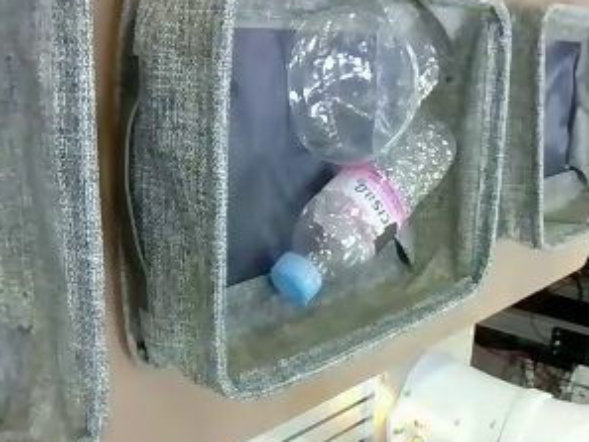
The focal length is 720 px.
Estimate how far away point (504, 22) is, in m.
0.475
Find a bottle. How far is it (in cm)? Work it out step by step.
Location: (365, 203)
Edges: (331, 181), (392, 235)
Size in the image = sqrt((392 - 331)^2 + (235 - 181)^2) = 81 px
Actual size ≈ 5.3 cm
Distance = focal length * actual size / size in the image = 720 * 5.3 / 81 = 47.1 cm
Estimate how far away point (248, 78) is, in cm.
40.2
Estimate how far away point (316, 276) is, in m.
0.447
